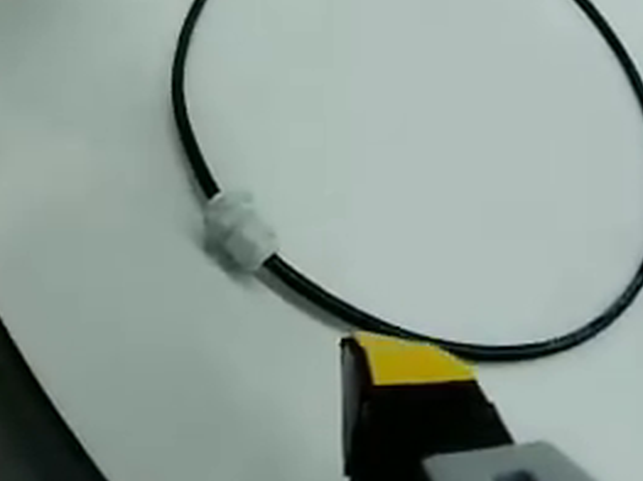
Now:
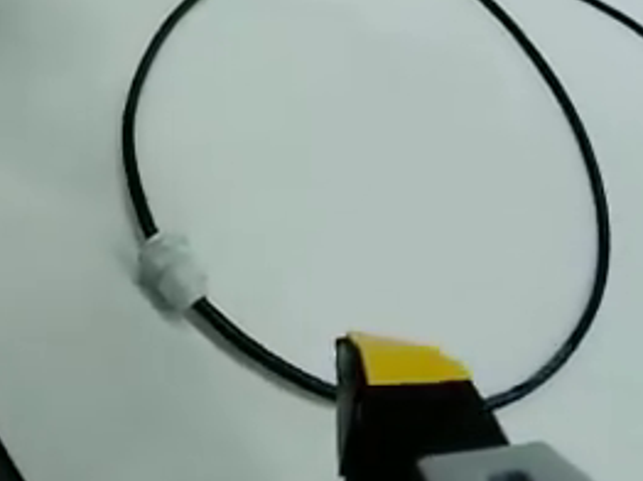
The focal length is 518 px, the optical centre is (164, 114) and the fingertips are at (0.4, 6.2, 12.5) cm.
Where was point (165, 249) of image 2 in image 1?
[229, 208]
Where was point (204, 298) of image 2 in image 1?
[274, 256]
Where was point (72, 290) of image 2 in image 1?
[133, 261]
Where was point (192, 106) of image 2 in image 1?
[241, 63]
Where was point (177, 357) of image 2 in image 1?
[248, 318]
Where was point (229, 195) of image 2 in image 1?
[289, 147]
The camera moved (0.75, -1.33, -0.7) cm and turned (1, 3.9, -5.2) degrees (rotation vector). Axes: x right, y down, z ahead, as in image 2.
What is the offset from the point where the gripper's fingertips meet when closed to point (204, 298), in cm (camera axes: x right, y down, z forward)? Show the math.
Match in image 1: (274, 256)
Lens distortion: too large to triangulate
Estimated depth ≈ 20.2 cm
Right of the camera ≈ 1.6 cm
Down from the camera ≈ 7.6 cm
From the fingertips = (right, down, depth) − fingertips = (1.6, 7.6, 20.2) − (0.4, 6.2, 12.5) = (1.2, 1.4, 7.7) cm
Would closing now pinch that exact spot? no
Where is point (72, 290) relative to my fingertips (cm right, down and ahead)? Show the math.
Match in image 1: (133, 261)
Lens distortion: too large to triangulate
Estimated depth ≈ 21.4 cm
Right of the camera ≈ -4.0 cm
Down from the camera ≈ 7.7 cm
From the fingertips = (right, down, depth) − fingertips = (-4.0, 7.7, 21.4) − (0.4, 6.2, 12.5) = (-4.4, 1.5, 8.9) cm
Would closing now pinch that exact spot? no
